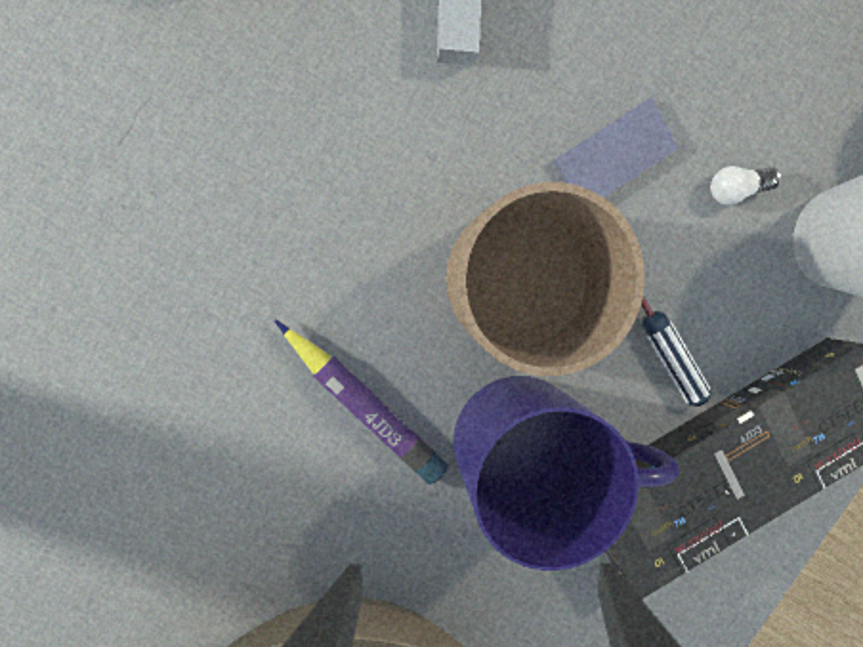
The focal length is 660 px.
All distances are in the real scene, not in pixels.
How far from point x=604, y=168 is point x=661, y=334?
10.6 cm.

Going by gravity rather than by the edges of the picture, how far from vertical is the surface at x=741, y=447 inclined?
90°.

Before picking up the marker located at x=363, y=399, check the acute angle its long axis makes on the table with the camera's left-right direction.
45°.

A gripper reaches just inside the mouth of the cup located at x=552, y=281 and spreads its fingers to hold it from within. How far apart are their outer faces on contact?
8.5 cm.

